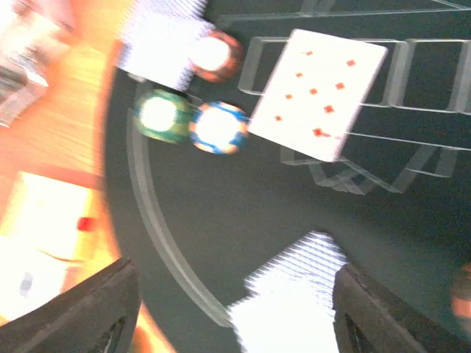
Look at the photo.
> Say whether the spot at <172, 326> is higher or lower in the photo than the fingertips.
lower
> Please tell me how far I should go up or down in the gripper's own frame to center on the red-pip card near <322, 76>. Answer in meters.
0.047 m up
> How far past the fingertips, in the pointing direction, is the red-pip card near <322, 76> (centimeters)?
14.4 cm
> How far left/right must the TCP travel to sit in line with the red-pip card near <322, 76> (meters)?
0.058 m to the right
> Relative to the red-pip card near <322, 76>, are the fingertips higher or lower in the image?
lower
